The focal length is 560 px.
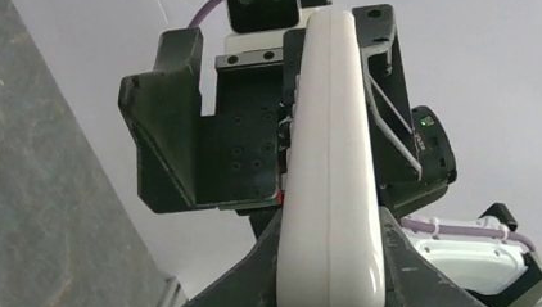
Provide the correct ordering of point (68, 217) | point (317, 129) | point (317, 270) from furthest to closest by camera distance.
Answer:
point (68, 217)
point (317, 129)
point (317, 270)

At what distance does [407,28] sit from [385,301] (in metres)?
0.76

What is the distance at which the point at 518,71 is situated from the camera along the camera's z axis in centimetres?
80.9

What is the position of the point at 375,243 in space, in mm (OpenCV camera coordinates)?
(17, 15, 90)

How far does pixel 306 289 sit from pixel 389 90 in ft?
0.64

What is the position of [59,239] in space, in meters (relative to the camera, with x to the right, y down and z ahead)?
(-0.212, 0.087, 0.594)

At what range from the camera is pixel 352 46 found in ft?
0.51

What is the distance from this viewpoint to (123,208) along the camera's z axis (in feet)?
2.64

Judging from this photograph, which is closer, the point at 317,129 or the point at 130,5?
the point at 317,129

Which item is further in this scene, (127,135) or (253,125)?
(127,135)

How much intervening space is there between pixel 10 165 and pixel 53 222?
7.2cm

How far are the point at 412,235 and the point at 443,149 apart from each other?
0.13 metres

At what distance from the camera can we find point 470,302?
0.271 ft

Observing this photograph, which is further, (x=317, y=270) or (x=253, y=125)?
(x=253, y=125)

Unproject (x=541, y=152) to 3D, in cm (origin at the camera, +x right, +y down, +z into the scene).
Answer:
(42.9, -0.2, 83.5)

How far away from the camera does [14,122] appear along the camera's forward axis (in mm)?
616

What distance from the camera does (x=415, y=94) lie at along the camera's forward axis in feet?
2.69

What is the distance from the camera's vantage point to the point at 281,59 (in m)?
0.30

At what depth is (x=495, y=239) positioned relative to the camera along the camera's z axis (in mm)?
491

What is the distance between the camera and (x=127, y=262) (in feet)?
2.40

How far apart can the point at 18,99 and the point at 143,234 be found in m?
0.27

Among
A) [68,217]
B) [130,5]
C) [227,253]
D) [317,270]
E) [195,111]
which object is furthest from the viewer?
[227,253]

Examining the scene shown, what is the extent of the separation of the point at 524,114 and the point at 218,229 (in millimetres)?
503
